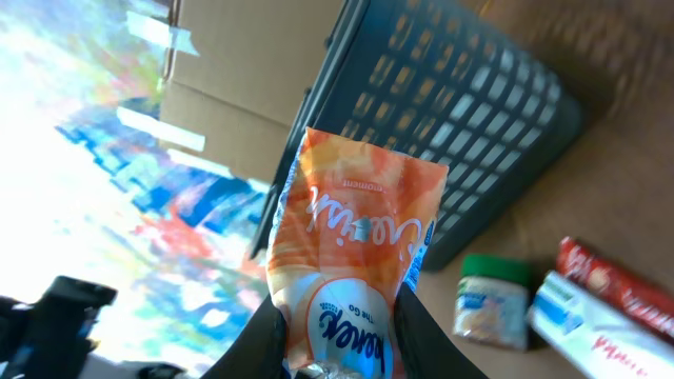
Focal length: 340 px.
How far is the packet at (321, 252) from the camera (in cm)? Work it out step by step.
Physical size ≈ 4.1 cm
Edge pixels: (269, 242), (417, 273)
Size in the image = √((417 - 269)² + (273 - 242)²) = 151 px
Depth = focal length · physical size / size in the image = 340 · 4.1 / 151 = 9.2 cm
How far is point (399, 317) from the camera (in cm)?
8.3
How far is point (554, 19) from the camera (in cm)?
48.2
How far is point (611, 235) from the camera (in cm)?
30.0
